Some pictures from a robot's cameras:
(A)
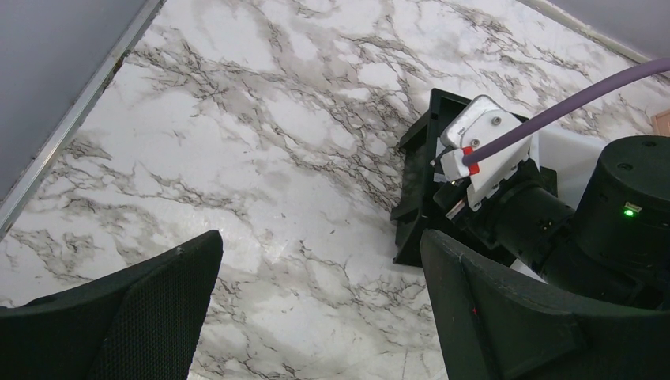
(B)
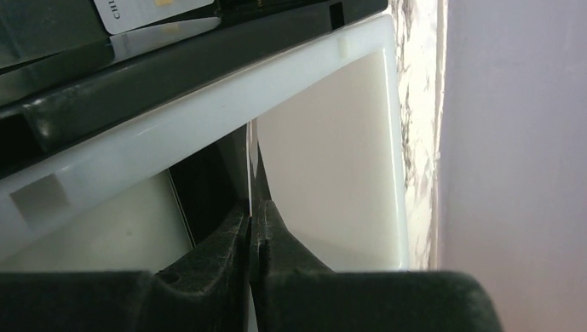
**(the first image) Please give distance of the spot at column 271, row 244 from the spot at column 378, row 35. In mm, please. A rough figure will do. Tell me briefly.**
I get 308 mm.

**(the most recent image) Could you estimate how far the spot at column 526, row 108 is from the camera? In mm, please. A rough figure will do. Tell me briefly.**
Somewhere near 388 mm.

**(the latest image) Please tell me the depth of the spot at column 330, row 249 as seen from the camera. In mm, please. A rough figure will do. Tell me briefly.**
The spot at column 330, row 249 sits about 194 mm away.

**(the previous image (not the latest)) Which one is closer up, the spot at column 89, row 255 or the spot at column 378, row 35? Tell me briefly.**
The spot at column 89, row 255 is closer to the camera.

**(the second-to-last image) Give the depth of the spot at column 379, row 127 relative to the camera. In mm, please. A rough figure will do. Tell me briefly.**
Depth: 418 mm.

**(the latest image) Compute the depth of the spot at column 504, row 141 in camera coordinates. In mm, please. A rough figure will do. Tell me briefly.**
The spot at column 504, row 141 sits about 412 mm away.

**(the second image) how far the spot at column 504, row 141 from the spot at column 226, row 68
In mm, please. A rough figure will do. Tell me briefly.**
Around 412 mm, point to point.

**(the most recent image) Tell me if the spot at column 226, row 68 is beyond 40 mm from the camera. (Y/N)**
Y

